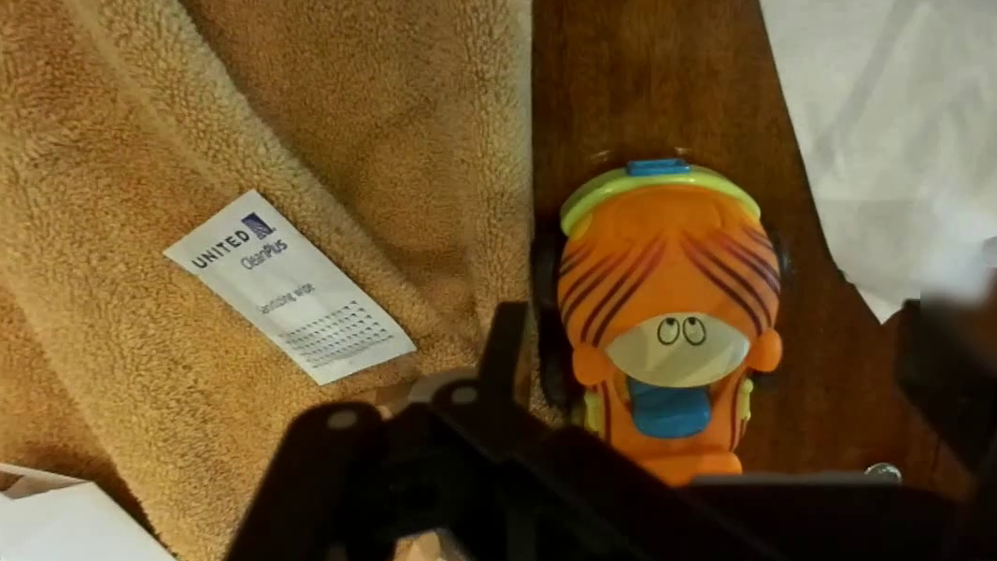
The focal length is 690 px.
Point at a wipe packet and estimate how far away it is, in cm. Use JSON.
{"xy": [290, 287], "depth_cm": 24.8}
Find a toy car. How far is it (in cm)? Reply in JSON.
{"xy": [672, 284], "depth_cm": 21.7}
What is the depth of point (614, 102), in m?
0.25
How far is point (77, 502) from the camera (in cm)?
26.7
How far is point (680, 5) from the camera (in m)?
0.24
